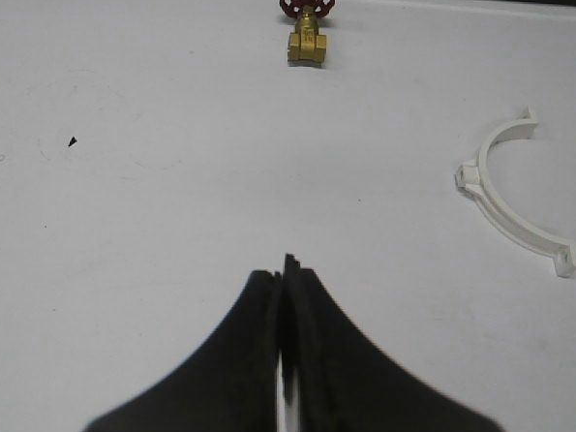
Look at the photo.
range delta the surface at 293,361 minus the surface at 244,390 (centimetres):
3
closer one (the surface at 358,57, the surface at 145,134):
surface at 145,134
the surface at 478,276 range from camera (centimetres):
35
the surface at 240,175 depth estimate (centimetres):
37
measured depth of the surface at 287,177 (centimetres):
38
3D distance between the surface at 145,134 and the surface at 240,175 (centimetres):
9
